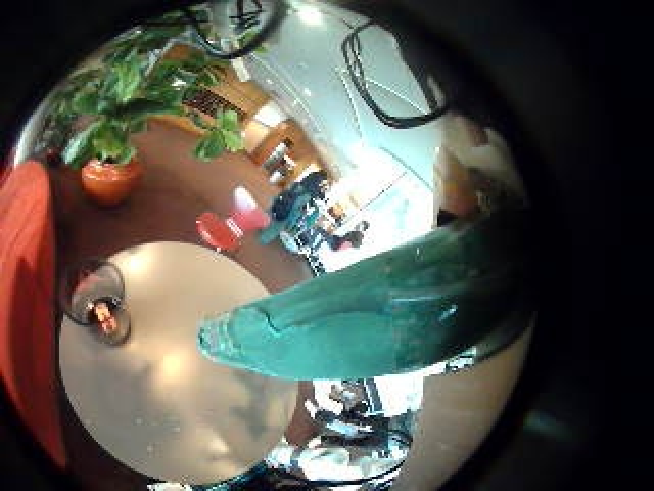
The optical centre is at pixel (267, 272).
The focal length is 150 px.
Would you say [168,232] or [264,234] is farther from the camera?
[264,234]

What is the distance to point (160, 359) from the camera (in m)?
0.340

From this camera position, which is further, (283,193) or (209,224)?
(283,193)

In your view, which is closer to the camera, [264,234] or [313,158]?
[264,234]

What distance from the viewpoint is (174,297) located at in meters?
0.471

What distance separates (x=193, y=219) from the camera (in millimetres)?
1771

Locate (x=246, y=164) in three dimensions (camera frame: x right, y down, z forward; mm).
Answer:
(-717, -3995, 4914)

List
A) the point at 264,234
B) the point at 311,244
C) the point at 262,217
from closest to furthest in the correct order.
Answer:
the point at 262,217, the point at 264,234, the point at 311,244

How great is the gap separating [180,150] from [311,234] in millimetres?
3554

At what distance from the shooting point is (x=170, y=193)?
1732 millimetres

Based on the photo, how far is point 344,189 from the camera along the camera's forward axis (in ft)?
14.013

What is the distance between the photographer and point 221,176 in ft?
9.966

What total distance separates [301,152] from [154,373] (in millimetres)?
6727

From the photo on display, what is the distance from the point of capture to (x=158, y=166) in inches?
72.15

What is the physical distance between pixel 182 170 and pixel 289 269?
2653 millimetres

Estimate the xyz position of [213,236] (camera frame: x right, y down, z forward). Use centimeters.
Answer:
(-44.4, -30.9, 124.9)

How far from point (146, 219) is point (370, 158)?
18.423 feet

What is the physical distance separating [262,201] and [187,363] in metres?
3.853

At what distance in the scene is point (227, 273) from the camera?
692 mm

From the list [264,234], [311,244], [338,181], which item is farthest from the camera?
[338,181]

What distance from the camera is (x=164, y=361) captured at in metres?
0.345

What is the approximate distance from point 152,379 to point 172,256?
43.3 centimetres

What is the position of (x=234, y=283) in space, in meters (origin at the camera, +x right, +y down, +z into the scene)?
(-0.144, 0.050, 0.683)
